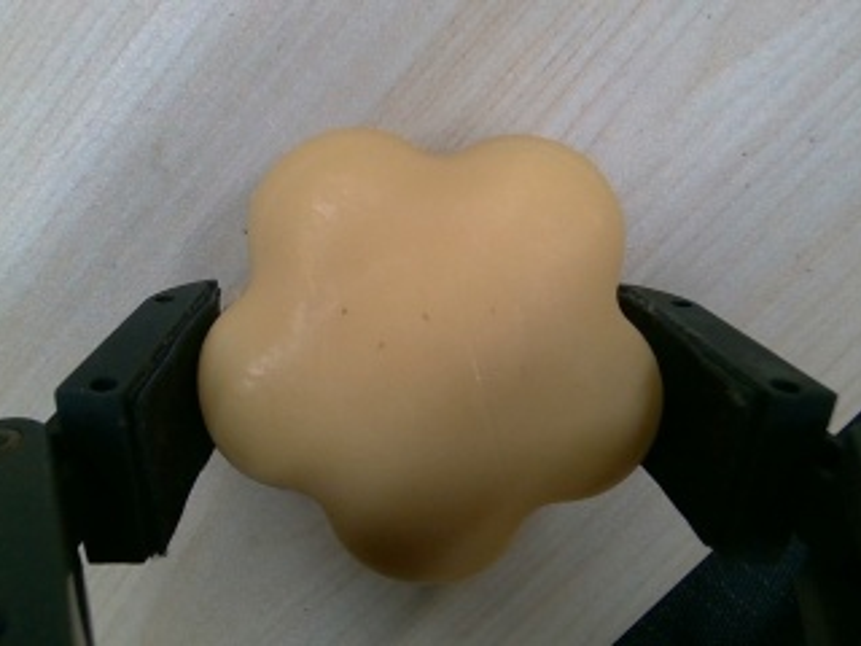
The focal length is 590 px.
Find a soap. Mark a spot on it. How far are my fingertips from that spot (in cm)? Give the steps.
Where the fingertips would meet: at (431, 333), depth ≈ 11.2 cm
Soap: at (429, 378), depth ≈ 6.9 cm
Ahead = object depth - fingertip depth = 6.9 - 11.2 = -4.3 cm
Right of the fingertips ≈ -0.4 cm
Down from the fingertips ≈ 0.5 cm
Total distance = sqrt(ahead^2 + right^2 + down^2) = sqrt((-4.3)^2 + (-0.4)^2 + 0.5^2) = 4.3 cm
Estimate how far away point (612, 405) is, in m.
0.07
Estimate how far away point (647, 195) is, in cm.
10.5
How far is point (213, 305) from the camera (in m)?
0.10
